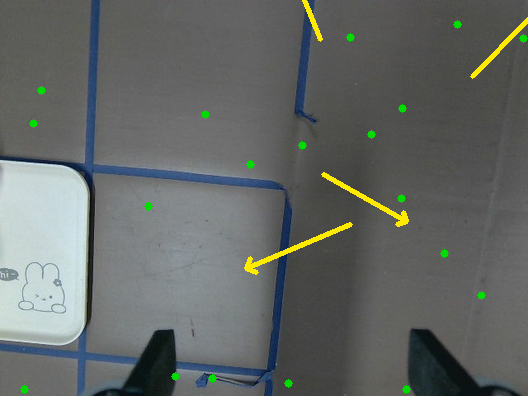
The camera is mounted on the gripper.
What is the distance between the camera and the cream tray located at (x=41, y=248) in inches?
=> 18.3 inches.
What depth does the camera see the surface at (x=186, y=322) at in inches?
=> 18.8 inches.
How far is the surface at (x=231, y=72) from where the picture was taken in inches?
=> 17.2 inches.
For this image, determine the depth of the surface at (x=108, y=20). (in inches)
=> 17.0 inches.
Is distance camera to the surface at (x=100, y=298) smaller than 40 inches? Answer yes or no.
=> Yes.
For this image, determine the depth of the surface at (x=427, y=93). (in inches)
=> 17.2 inches.
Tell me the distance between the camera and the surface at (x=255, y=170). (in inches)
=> 17.8 inches.
